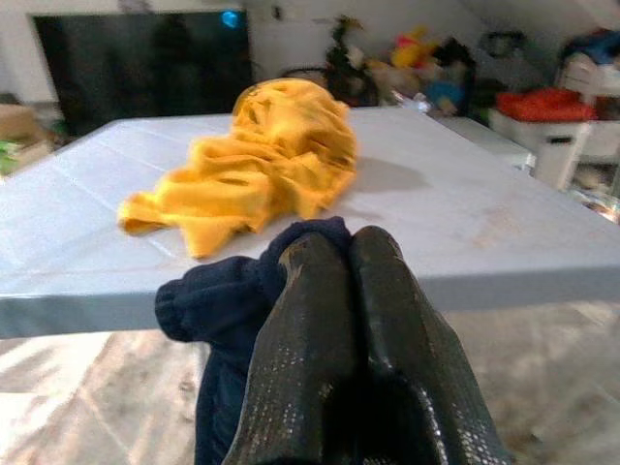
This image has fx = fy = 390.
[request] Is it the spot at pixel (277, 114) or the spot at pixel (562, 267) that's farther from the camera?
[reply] the spot at pixel (277, 114)
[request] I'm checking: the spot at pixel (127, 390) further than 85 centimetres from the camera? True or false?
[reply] true
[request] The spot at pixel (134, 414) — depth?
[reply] 102.1 centimetres
